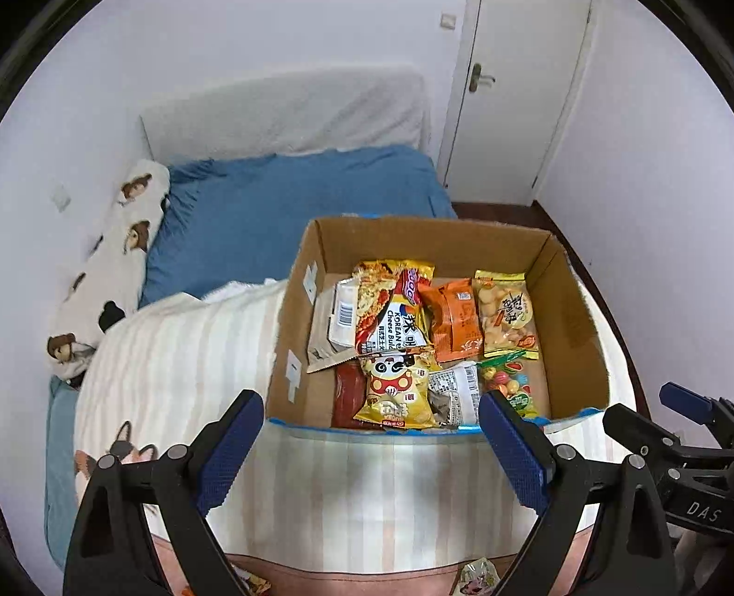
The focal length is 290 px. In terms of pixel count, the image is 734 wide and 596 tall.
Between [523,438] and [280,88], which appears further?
[280,88]

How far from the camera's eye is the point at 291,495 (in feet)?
0.830

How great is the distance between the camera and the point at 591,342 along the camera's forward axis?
25.0 cm

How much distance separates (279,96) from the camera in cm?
111.9

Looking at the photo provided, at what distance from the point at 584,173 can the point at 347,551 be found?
7.113ft

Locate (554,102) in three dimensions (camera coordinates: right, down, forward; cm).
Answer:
(121.6, -129.8, 122.8)

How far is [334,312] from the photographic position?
12.99 inches

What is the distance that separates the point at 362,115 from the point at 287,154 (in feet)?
1.476

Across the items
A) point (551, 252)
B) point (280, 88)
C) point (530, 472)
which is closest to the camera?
point (530, 472)

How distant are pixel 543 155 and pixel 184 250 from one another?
2265 mm

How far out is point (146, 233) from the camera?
883 mm

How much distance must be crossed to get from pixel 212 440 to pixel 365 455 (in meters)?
0.256

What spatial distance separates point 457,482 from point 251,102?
1622 millimetres

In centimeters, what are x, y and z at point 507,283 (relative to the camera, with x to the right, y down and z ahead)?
(19.8, -2.2, 36.7)

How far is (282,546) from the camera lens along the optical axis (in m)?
0.217

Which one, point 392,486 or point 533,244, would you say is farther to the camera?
point 533,244

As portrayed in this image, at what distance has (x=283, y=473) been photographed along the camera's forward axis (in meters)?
0.266

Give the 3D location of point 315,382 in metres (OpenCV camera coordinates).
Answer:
(-0.064, 0.104, 0.337)

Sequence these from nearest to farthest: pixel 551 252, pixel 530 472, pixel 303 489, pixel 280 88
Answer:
pixel 530 472 < pixel 303 489 < pixel 551 252 < pixel 280 88

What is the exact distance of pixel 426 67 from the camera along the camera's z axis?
1.121 metres

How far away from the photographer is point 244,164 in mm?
1266

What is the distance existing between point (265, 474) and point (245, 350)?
0.160m

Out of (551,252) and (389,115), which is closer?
(551,252)
